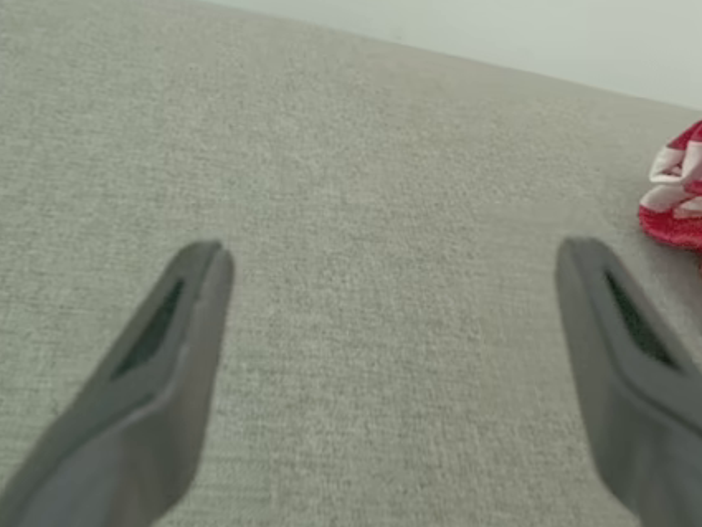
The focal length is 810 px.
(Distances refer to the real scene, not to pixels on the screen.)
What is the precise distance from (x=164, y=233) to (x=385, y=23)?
0.432 m

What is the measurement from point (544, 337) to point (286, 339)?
8.0 cm

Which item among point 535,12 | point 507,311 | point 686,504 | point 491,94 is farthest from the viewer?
point 535,12

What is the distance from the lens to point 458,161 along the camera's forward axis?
317mm

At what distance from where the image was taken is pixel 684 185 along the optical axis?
0.283m

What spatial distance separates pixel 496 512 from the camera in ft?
0.665

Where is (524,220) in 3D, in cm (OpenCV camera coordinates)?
(6.3, -1.6, 29.5)

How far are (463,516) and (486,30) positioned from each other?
0.511 metres

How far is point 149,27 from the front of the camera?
0.353m

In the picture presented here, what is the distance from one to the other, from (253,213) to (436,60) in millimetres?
175

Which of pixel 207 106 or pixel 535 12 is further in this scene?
pixel 535 12

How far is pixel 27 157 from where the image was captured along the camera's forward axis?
0.838 feet

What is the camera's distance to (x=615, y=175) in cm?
34.3

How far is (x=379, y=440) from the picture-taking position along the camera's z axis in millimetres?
209

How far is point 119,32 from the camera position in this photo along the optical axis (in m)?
0.342

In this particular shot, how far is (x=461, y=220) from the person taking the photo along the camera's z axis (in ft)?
0.935

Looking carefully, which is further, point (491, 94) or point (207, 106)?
point (491, 94)

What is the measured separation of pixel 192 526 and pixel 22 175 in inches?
4.86

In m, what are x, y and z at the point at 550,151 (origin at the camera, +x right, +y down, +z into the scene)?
(0.086, -0.048, 0.345)

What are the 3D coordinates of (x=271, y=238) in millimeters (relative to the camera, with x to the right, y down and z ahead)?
(-25, -8, 252)

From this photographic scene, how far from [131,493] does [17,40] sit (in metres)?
0.285

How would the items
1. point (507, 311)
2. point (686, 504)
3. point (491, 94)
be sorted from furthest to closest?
1. point (491, 94)
2. point (507, 311)
3. point (686, 504)

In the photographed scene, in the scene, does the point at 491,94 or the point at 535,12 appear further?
the point at 535,12
